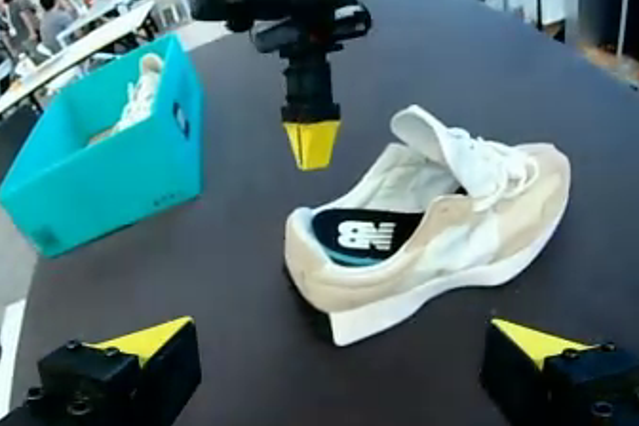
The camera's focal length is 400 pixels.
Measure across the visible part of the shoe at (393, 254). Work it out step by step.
Actual size ≈ 23.7 cm
Endpoints: (320, 324), (508, 146)
Size in pixels = √((508 − 320)² + (324 − 146)²) = 259 px
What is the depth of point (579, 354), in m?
0.070
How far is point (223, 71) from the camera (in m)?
0.840
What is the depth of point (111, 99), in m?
0.752
